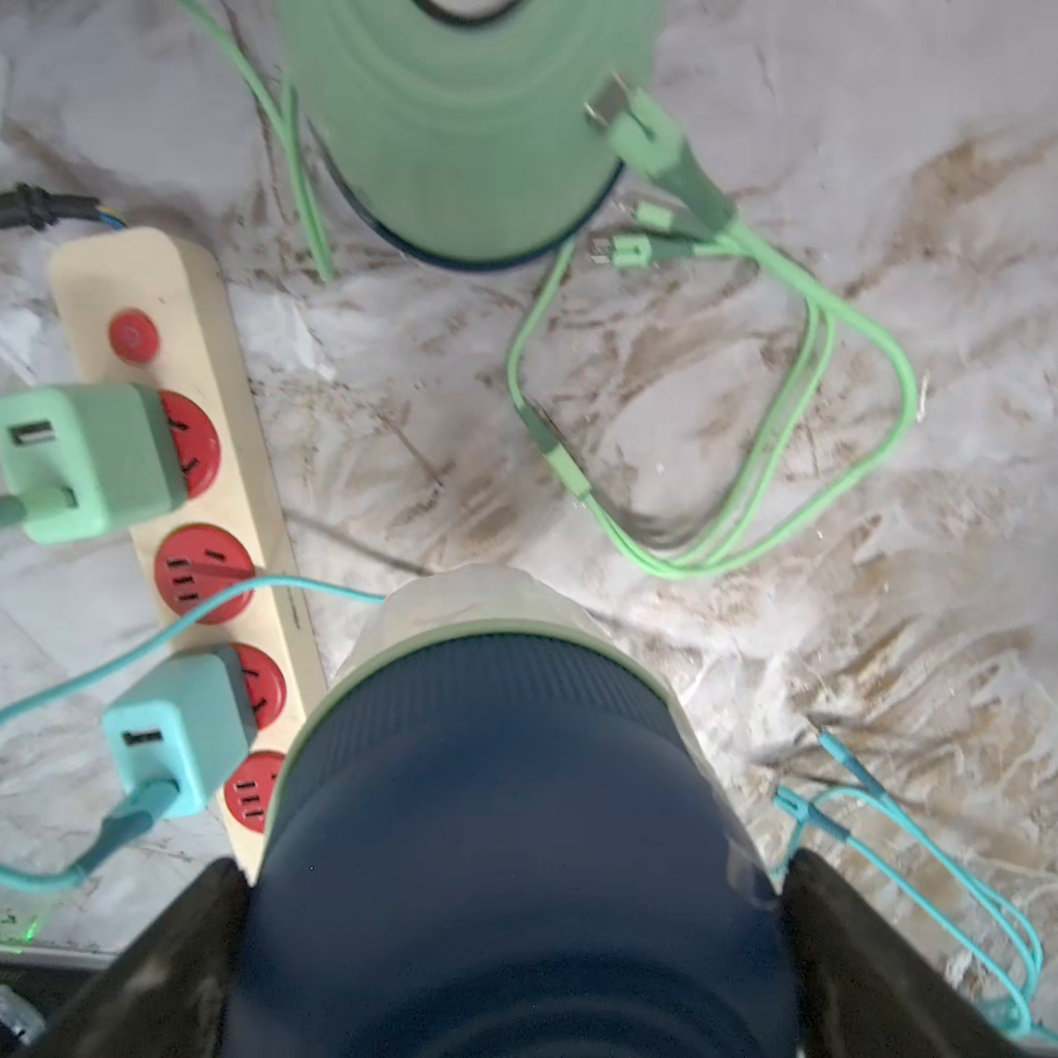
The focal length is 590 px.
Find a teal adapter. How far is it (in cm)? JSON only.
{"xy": [182, 725], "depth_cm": 19.1}
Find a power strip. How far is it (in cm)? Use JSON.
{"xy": [140, 288], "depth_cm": 20.0}
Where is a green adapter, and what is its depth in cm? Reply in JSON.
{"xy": [81, 438], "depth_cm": 16.8}
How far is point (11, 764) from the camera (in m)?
0.27
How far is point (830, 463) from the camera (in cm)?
25.0
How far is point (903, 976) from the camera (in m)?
0.07
